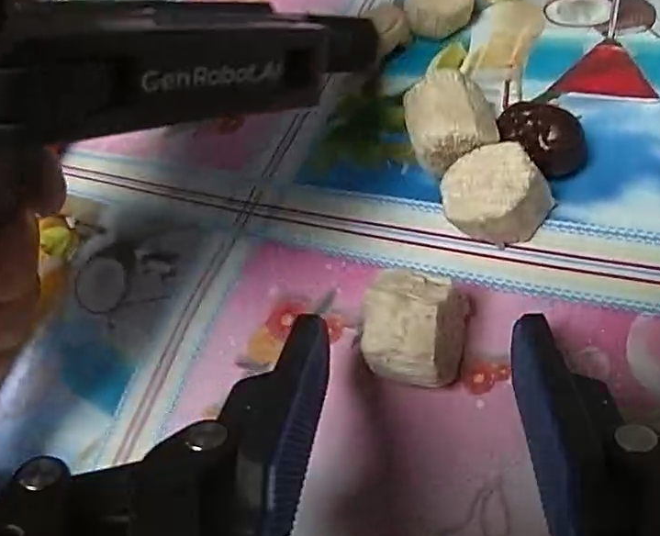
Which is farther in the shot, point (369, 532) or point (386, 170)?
point (386, 170)

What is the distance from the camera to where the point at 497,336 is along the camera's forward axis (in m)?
0.132

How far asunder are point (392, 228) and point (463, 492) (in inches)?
3.02

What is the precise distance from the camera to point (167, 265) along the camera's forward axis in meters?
0.190

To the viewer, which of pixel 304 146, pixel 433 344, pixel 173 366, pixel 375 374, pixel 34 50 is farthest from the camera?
pixel 304 146

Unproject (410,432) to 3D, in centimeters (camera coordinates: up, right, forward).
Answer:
(-3.9, 1.8, 12.9)

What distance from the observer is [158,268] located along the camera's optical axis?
191mm

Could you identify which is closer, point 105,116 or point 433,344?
point 105,116

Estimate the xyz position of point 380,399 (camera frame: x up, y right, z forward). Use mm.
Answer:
(-33, 12, 137)

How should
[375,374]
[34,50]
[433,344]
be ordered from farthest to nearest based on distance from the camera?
[375,374] > [433,344] > [34,50]

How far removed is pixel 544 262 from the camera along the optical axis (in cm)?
13.6

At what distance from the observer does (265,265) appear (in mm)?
172

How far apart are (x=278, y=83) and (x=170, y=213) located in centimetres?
10.2

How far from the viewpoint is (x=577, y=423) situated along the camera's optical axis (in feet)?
0.268

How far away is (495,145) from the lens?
0.141 m

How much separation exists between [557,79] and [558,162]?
0.145 feet

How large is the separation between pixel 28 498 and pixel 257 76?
9.0 cm

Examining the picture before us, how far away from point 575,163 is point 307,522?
11.4 cm

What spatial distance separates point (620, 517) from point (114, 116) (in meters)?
0.107

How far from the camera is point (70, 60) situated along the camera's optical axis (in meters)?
0.087

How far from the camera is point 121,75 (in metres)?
0.096

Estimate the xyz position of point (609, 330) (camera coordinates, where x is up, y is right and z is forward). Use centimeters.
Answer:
(-1.6, 6.4, 12.1)

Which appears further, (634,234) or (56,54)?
(634,234)
